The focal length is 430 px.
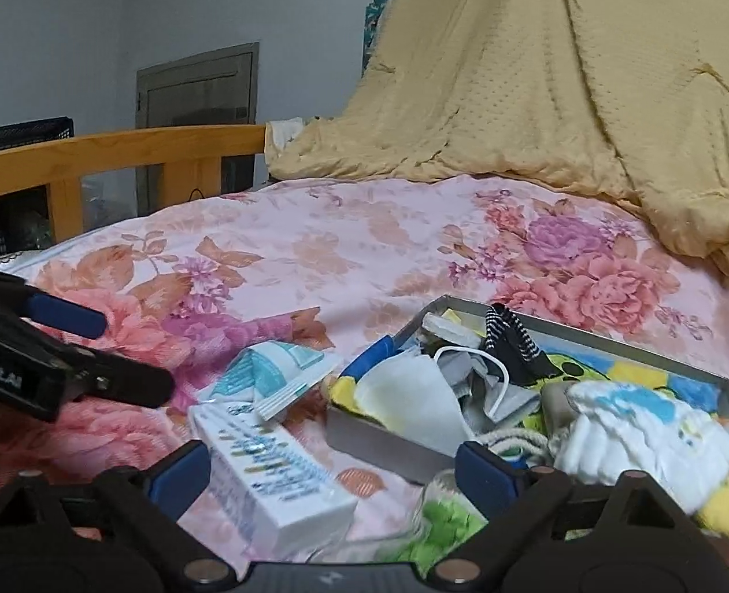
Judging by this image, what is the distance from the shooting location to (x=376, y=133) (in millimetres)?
932

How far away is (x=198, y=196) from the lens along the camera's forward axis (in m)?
0.669

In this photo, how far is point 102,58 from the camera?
71.54 inches

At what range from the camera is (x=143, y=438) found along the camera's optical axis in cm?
23.0

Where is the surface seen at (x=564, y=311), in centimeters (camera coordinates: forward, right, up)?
(52.1, 26.3, -1.4)

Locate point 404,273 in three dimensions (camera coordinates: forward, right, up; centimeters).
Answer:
(52.6, 4.9, 2.8)

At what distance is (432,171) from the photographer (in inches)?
29.74

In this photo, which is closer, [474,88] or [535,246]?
[535,246]

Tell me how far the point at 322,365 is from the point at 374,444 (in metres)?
0.064

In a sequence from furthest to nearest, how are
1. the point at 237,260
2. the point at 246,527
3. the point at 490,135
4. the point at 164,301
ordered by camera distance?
the point at 490,135
the point at 237,260
the point at 164,301
the point at 246,527

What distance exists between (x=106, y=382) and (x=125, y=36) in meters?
2.602

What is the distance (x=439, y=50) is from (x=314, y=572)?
3.833 feet

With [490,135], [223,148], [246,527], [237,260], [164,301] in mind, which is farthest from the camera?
[490,135]

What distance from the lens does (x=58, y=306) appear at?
0.696 feet

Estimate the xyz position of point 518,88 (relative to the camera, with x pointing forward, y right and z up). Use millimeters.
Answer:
(772, 320, 434)

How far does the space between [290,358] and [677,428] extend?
0.837ft

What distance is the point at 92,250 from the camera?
334 millimetres

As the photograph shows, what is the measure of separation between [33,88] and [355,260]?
223.0cm

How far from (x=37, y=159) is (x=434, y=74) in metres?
0.882

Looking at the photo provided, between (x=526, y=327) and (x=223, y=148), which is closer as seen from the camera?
(x=526, y=327)

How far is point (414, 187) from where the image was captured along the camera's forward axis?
0.714 metres

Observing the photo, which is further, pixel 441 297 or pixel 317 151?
pixel 317 151

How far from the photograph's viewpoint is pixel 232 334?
320 mm
